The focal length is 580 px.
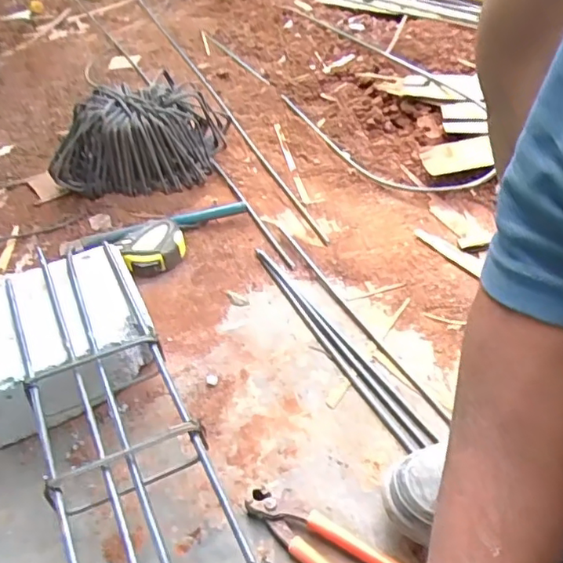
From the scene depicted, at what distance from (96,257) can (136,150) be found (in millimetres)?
292

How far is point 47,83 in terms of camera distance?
62.16 inches

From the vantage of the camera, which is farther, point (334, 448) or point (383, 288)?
point (383, 288)

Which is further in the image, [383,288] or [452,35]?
[452,35]

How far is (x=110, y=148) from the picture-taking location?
1.01 meters

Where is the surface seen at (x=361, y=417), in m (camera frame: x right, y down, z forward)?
(0.094, 0.159, 0.678)

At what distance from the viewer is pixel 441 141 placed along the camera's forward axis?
3.505 ft

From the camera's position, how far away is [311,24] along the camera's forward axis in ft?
5.32

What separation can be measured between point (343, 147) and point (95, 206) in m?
0.48

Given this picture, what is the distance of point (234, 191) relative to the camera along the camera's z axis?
42.46 inches

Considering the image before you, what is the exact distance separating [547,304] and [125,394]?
1.836ft

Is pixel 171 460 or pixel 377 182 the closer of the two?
pixel 171 460

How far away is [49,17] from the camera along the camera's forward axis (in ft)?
7.32

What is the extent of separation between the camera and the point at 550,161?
0.29 metres

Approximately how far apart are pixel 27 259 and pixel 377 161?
2.121 feet

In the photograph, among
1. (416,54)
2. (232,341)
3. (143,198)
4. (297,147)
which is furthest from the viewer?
(416,54)

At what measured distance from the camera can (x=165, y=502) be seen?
62.8cm

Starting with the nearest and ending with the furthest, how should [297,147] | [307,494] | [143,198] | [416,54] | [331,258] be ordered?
[307,494] < [331,258] < [143,198] < [297,147] < [416,54]

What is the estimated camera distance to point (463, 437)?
326 millimetres

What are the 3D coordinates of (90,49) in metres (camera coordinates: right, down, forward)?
(-0.562, -0.682, 1.702)

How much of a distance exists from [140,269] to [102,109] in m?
0.34

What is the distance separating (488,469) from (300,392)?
420mm

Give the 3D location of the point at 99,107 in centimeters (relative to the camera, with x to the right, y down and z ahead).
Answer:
(-32.7, -31.1, 103.6)
